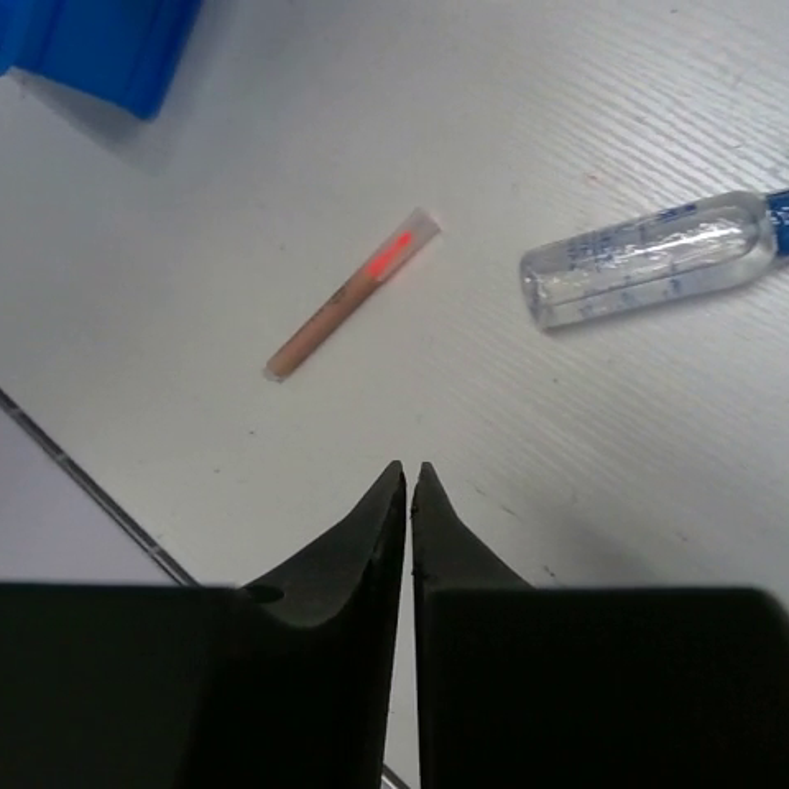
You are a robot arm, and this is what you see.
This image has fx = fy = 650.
is the gripper right of the blue tray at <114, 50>
Reply YES or NO.
YES

What distance lies between the thin brown pencil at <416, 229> and the tips of the gripper? Measure in mm.
Roughly 180 millimeters

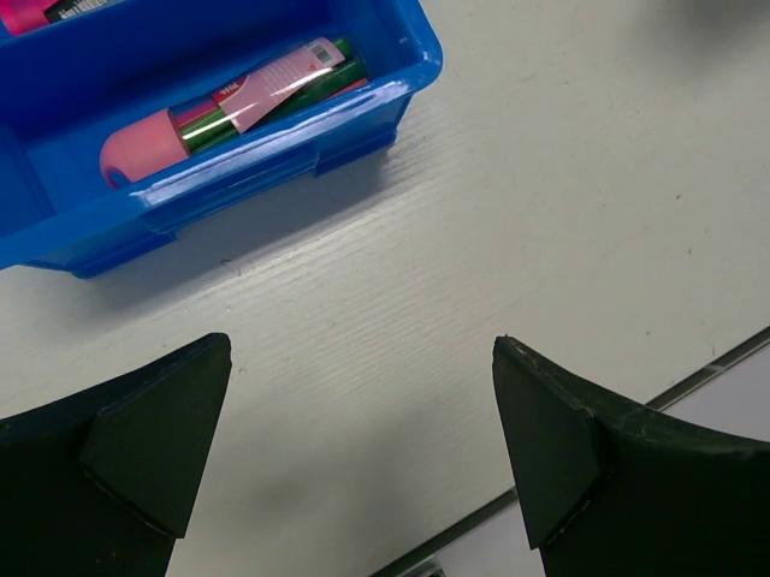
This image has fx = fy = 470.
is the gripper right of the blue tray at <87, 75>
Reply YES or NO.
YES

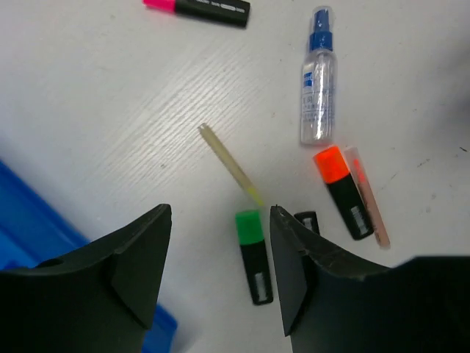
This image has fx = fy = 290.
is the gripper right of the marker at <335, 173>
Reply YES or NO.
NO

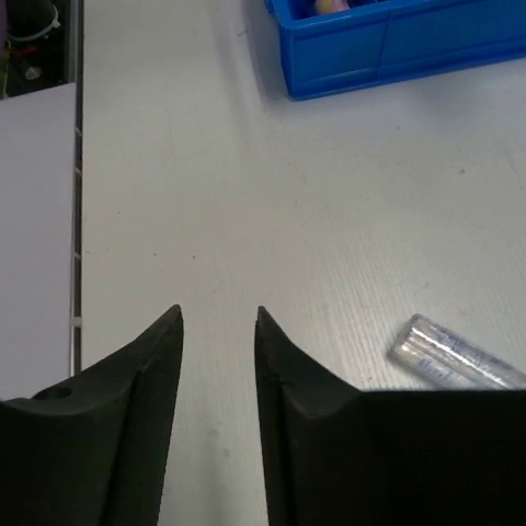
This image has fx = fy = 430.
is the gripper right of the blue tray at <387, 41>
Reply YES or NO.
NO

